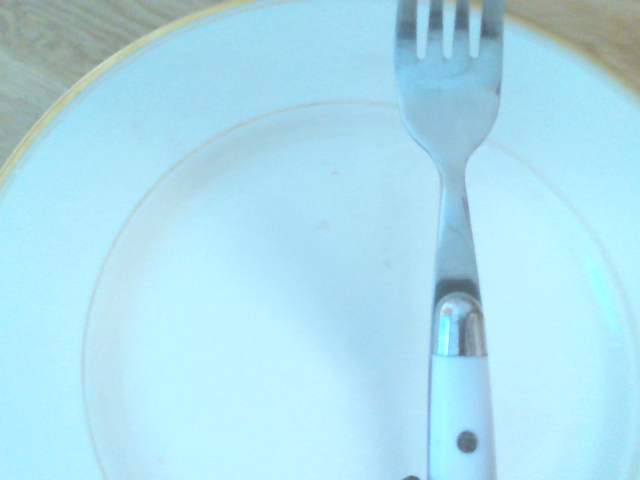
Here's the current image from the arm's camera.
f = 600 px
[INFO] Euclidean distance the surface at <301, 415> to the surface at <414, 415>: 38 mm
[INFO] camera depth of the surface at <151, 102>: 222 mm
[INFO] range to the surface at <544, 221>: 217 mm
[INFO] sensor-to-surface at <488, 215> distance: 218 mm
